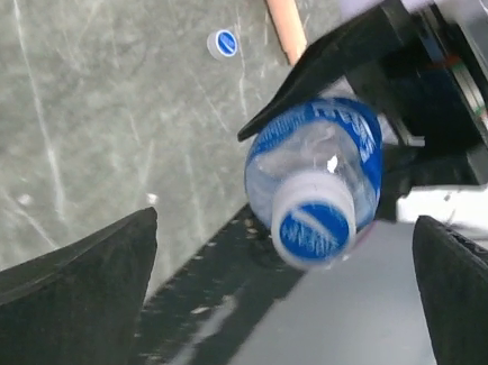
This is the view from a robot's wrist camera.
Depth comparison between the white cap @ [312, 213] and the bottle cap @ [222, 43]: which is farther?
bottle cap
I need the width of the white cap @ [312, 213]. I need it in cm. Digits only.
2.8
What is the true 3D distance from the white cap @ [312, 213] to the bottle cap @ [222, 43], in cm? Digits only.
36.9
